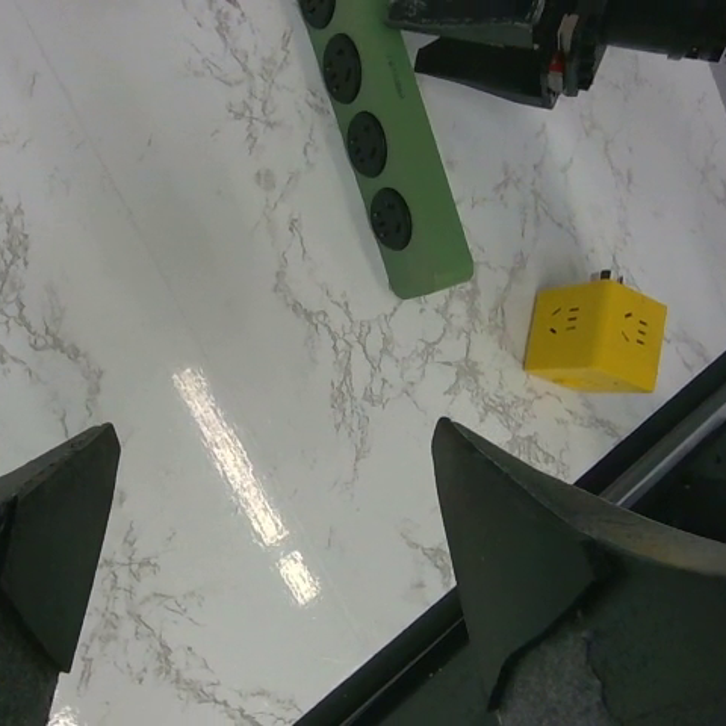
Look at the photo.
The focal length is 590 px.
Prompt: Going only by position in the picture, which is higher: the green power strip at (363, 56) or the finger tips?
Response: the green power strip at (363, 56)

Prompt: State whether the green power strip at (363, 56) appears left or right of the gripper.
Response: right

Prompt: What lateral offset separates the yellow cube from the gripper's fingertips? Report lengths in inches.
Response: right: 7.7 inches

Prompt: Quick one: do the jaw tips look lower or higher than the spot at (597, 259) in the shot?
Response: lower

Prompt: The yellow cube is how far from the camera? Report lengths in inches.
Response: 14.3 inches

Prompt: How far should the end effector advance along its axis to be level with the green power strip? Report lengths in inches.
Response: 10.2 inches

